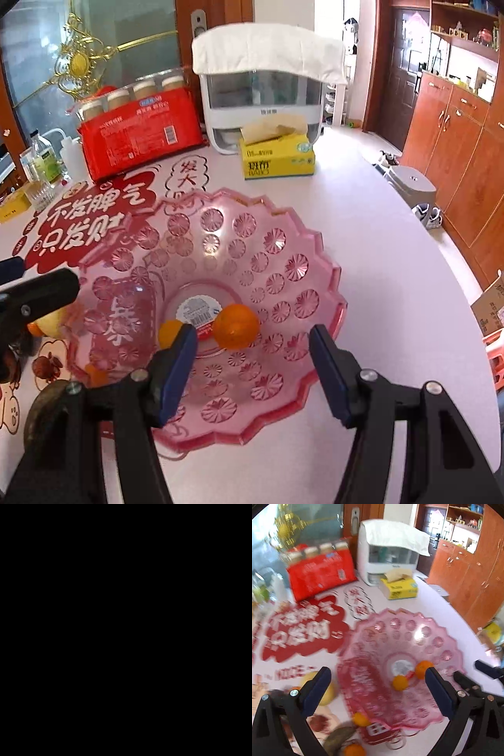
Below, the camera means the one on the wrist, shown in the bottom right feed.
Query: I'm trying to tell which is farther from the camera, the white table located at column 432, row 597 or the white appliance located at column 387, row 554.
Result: The white table is further away.
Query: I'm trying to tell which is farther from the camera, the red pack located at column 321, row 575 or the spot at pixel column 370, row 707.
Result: The red pack located at column 321, row 575 is further away.
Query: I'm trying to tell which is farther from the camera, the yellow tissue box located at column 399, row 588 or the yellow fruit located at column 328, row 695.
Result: The yellow tissue box is further away.
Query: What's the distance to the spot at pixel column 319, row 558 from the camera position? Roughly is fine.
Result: About 35 cm from the camera.
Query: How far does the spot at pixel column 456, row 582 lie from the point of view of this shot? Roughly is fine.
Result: The camera is 146 cm from the spot at pixel column 456, row 582.
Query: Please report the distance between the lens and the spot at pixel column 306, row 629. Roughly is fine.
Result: Somewhere near 32 cm.
